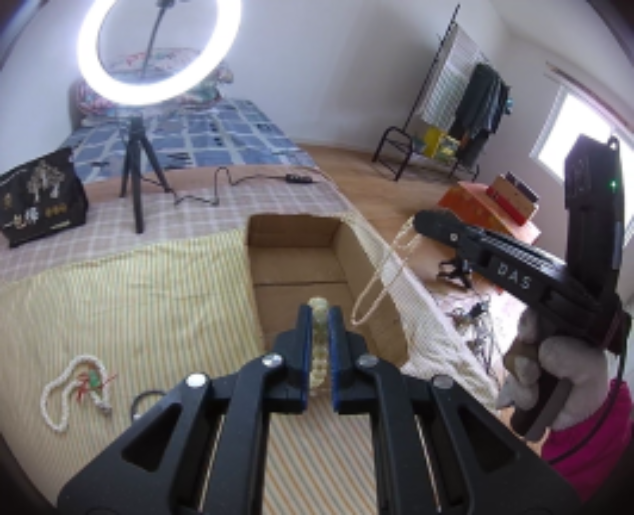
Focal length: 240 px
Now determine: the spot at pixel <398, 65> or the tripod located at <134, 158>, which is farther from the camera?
spot at pixel <398, 65>
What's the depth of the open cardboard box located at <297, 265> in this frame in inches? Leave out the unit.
15.3
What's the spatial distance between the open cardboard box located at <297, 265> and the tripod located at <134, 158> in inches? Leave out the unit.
13.3
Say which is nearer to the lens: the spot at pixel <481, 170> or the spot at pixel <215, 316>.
spot at pixel <215, 316>
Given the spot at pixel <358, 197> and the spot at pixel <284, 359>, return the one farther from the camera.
spot at pixel <358, 197>
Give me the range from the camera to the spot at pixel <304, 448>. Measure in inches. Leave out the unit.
7.9
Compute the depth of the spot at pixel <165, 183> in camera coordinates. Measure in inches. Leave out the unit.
16.6
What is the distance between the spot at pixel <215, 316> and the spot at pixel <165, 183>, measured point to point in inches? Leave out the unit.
12.5
